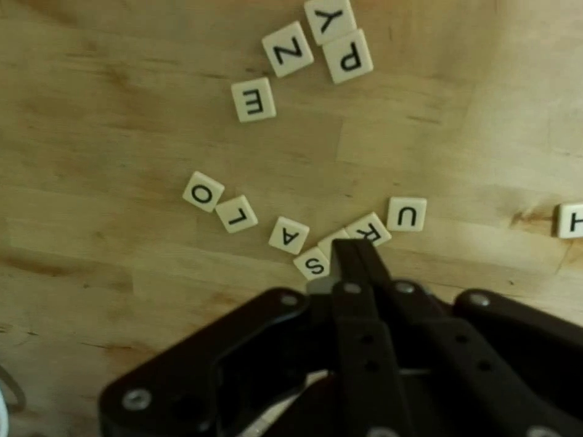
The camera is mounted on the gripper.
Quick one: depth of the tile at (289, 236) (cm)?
approximately 25.8 cm
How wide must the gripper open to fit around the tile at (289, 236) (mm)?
approximately 19 mm
